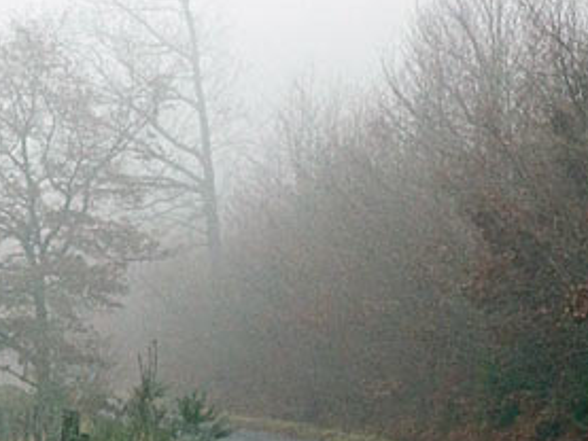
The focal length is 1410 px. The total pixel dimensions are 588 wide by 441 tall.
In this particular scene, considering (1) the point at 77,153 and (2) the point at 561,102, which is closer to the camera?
(2) the point at 561,102

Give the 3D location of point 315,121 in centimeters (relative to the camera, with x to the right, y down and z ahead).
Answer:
(89, -421, 6037)

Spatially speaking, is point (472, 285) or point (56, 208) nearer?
point (472, 285)

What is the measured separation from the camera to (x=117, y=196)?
39722 millimetres

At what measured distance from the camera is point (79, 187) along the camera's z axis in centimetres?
3744

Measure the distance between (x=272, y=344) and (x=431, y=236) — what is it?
1523 cm

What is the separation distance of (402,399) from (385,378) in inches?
45.7

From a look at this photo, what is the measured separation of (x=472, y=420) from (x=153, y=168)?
99.0 ft

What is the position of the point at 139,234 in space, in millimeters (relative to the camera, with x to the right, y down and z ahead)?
(-4166, 372, 37749)

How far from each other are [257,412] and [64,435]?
91.5 feet

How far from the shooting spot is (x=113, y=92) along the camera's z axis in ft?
152

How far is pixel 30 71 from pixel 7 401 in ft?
29.9

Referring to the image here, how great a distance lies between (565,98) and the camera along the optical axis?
94.1 feet

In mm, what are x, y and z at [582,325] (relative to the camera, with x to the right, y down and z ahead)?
(4946, 1807, 24498)

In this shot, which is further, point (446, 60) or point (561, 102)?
point (446, 60)

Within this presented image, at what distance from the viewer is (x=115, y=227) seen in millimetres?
37254

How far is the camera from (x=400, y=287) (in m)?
37.0

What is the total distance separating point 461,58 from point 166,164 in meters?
22.7

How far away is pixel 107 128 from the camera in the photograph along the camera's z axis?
38.9 metres

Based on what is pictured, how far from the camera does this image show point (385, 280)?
38240mm

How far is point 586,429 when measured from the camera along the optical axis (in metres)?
24.6
